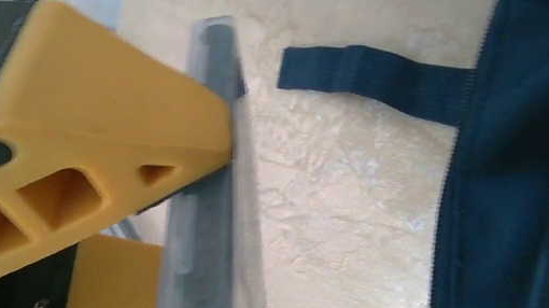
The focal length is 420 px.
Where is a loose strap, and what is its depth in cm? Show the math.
Position in the image: (370, 75)
Endpoints: (369, 98), (379, 49)
Size in the image = sqrt((379 - 369)^2 + (98 - 49)^2) = 50 px
Actual size ≈ 2.3 cm
Depth = focal length * actual size / size in the image = 420 * 2.3 / 50 = 19.3 cm
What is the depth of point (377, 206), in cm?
21.5
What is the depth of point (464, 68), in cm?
17.8
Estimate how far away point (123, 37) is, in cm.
48.8
